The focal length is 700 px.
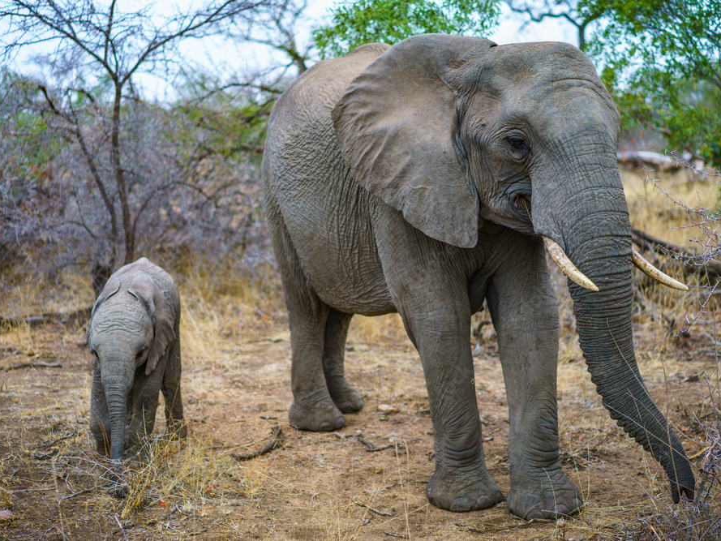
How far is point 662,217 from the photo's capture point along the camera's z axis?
1185 centimetres

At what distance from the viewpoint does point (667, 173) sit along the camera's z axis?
17.3 m

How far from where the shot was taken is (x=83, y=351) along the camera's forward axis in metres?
8.00

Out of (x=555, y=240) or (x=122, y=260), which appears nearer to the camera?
(x=555, y=240)

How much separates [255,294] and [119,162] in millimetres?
2992

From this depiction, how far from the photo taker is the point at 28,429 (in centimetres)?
557

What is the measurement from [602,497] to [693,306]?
3.61 meters

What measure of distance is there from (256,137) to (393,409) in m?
5.86

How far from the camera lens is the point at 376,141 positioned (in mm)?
4242

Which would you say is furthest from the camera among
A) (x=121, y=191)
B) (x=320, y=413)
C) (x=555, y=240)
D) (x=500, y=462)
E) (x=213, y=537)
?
(x=121, y=191)

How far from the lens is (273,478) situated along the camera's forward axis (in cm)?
494

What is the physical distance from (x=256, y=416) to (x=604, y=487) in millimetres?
3118

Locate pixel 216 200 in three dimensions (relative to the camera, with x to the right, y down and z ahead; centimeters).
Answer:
(-214, -104, 1043)

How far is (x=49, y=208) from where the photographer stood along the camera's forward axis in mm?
8835

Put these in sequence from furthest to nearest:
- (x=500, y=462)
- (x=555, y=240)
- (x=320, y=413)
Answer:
(x=320, y=413), (x=500, y=462), (x=555, y=240)

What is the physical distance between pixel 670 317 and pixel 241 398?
4782 mm

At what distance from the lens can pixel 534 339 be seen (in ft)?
13.6

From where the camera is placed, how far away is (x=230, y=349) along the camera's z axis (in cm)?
851

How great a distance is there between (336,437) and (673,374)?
334cm

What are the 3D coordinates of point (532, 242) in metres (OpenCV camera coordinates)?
(1.05, -0.17, 4.27)

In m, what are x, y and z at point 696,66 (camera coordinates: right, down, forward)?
(3.39, -2.06, 7.06)

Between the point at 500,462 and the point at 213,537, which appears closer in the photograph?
the point at 213,537

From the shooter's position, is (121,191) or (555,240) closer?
(555,240)
